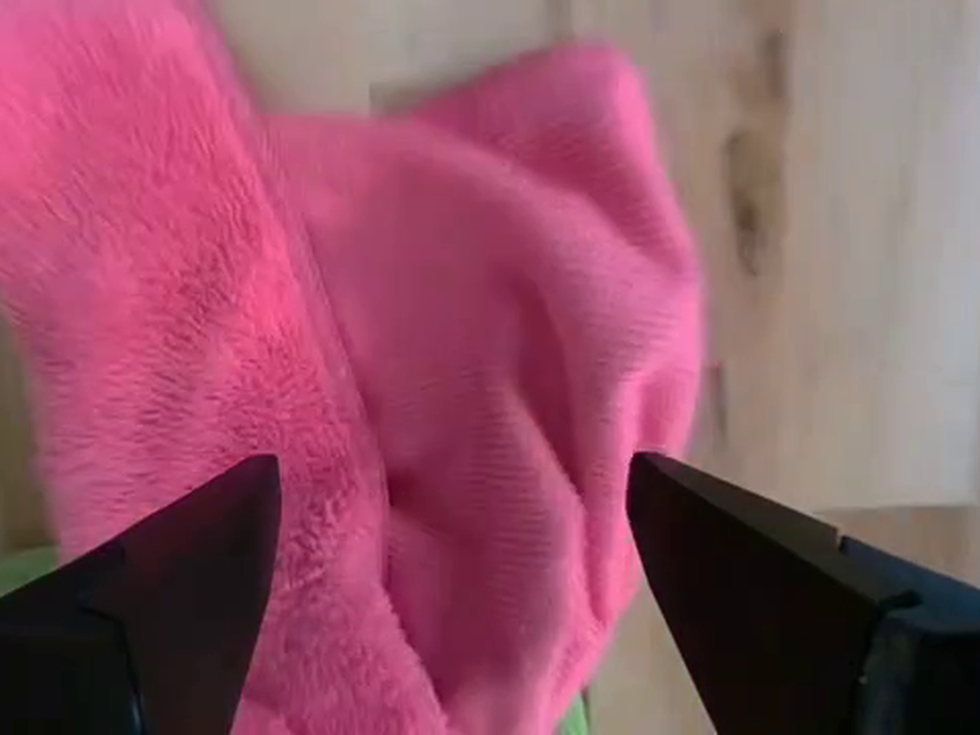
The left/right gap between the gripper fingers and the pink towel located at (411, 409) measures 0.3 inches left.
